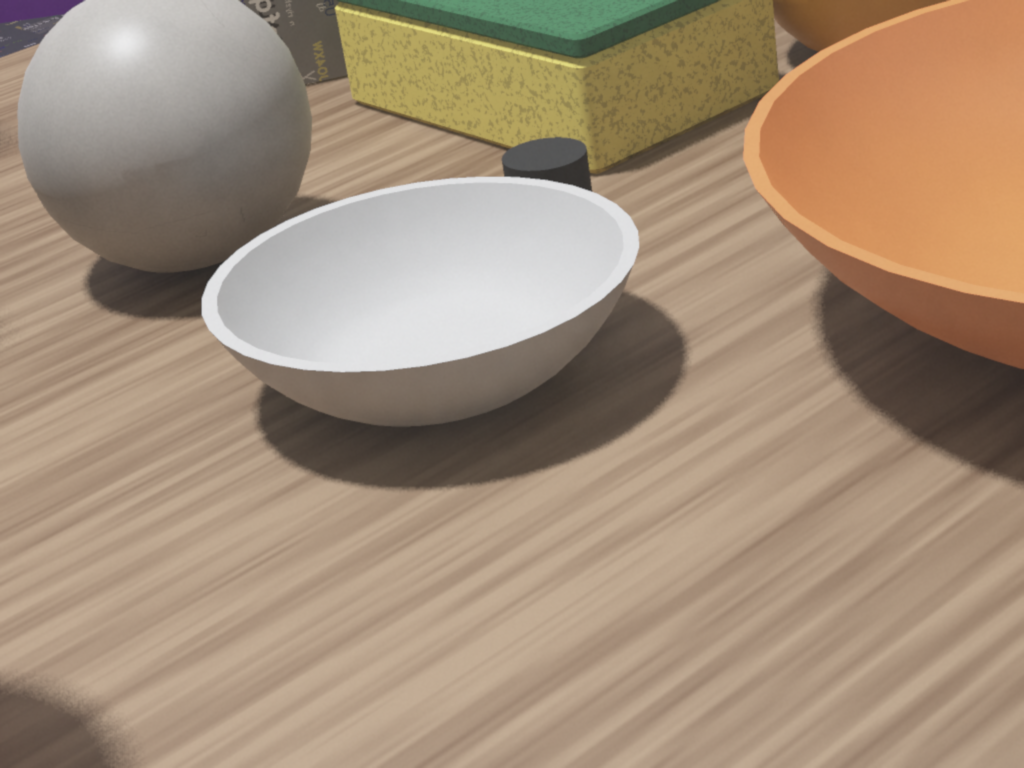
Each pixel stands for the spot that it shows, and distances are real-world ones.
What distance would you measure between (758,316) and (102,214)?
0.474 feet

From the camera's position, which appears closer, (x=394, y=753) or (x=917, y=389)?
(x=394, y=753)

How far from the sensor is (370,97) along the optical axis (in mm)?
530

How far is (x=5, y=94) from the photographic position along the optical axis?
59.3 centimetres

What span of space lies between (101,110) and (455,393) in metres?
0.117

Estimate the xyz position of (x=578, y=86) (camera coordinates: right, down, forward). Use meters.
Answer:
(0.016, -0.071, 0.457)

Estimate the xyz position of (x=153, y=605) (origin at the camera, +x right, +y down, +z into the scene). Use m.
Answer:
(-0.061, 0.038, 0.328)

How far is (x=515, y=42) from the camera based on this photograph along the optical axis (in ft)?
1.538

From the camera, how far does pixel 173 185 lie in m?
0.414

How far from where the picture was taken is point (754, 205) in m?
0.439

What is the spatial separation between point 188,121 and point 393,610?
142mm

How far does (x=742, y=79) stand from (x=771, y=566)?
0.683 feet

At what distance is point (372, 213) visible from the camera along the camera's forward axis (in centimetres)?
41.0

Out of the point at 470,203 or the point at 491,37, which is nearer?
the point at 470,203

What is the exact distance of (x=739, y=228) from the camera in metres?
0.429

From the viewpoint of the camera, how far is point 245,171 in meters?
0.420

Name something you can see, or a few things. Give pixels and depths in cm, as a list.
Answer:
- ball [164, 129]: 41.0 cm

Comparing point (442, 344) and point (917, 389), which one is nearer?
point (917, 389)
